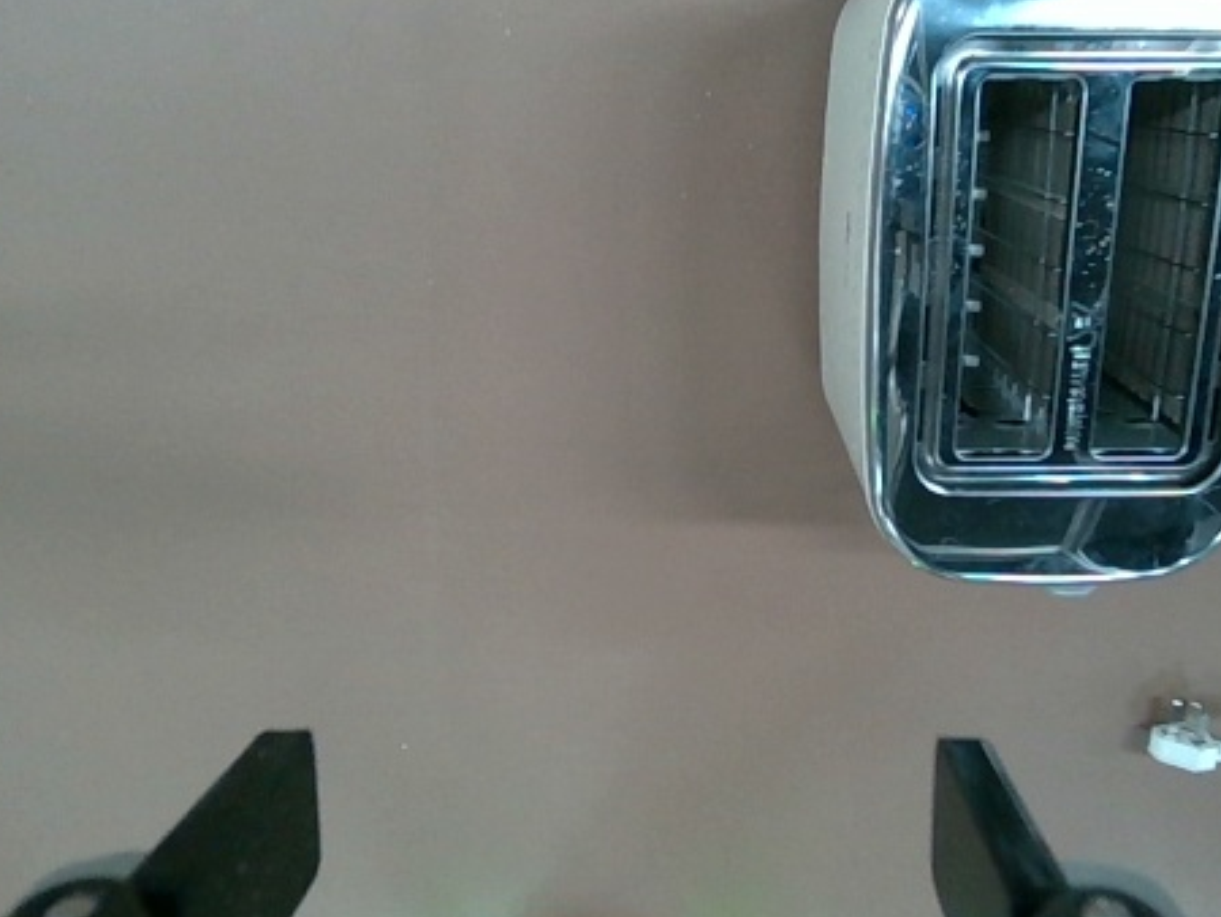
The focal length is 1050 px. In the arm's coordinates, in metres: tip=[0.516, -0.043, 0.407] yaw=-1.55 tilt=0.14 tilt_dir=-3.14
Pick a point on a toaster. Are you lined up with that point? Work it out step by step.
Toaster: pixel (1075, 348)
Going straight down, the gripper lands at: (676, 295)
Gap right in the picture ≈ 0.147 m
Gap up in the picture ≈ 0.012 m, ignoring height (the point only appears below the landing spot because of the viewpoint)
Picture right, in the arm's axes = (cos(yaw), sin(yaw)) = (cos(-1.55), sin(-1.55)) = (0.021, -1.000)
Picture up, in the arm's axes = (-sin(yaw), cos(yaw)) = (1.000, 0.021)
Move = gap right * picture right + gap up * picture up = 0.147 * (0.021, -1.000) + 0.012 * (1.000, 0.021) = (0.015, -0.147) m
Goal = tip + move = (0.516, -0.043) + (0.015, -0.147) = (0.531, -0.190) m
Length of the move = sqrt(0.015^2 + (-0.147)^2) = 0.148 m
Lined up (within 0.02 m)? 0.148 >= 0.02, so no
